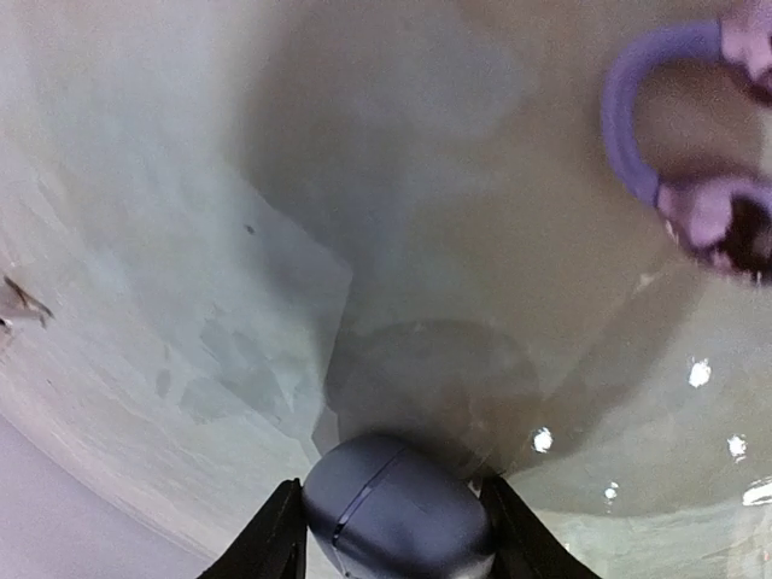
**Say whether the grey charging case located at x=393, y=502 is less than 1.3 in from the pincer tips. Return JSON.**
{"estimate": true}

